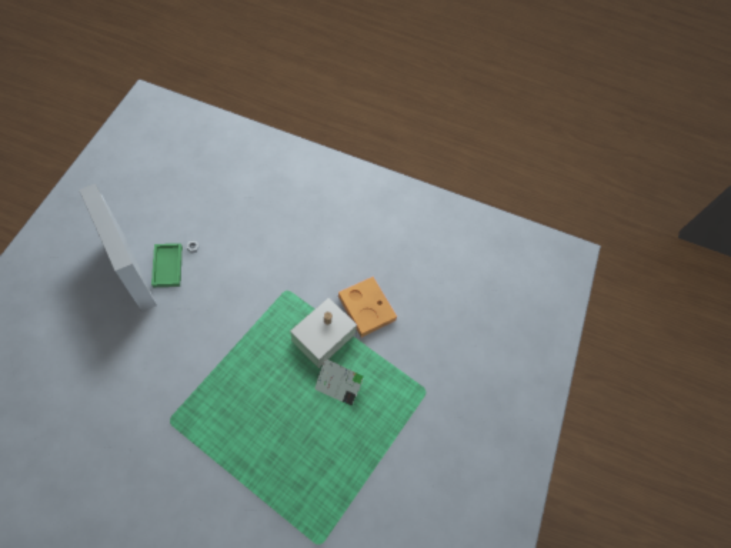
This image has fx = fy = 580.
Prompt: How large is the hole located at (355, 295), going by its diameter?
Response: about 1.9 cm

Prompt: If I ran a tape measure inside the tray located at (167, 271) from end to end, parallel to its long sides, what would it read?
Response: about 6.0 cm

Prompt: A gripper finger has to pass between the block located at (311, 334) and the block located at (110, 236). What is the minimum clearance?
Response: about 19.9 cm

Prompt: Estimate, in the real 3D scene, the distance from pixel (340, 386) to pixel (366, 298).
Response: about 13.6 cm

